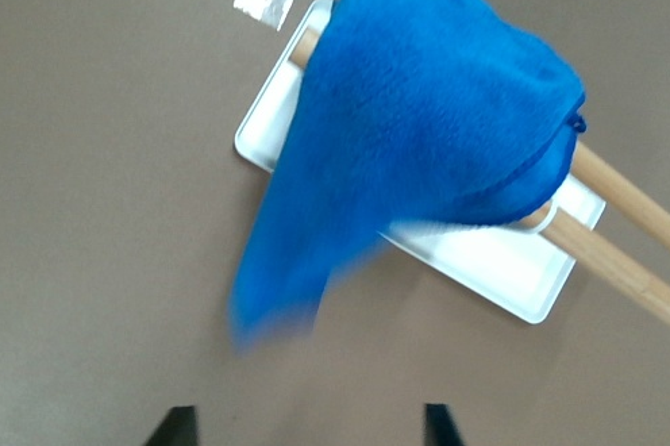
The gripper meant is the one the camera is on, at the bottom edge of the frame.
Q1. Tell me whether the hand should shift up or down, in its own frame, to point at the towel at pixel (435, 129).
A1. up

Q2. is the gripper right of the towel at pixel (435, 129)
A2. no

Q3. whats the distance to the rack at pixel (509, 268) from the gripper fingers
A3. 22.5 cm

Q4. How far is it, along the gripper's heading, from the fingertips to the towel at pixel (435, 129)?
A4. 2.7 cm

